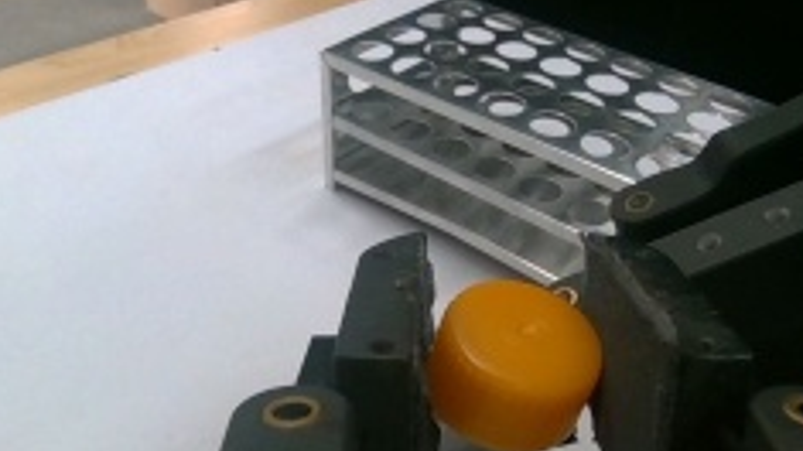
Give the depth of the orange cap relative to the camera. Measure in centimeters. Return JSON.
=> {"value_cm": 8.8}
Does the orange cap have a width larger than 1 centimetre? Return JSON.
=> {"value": true}
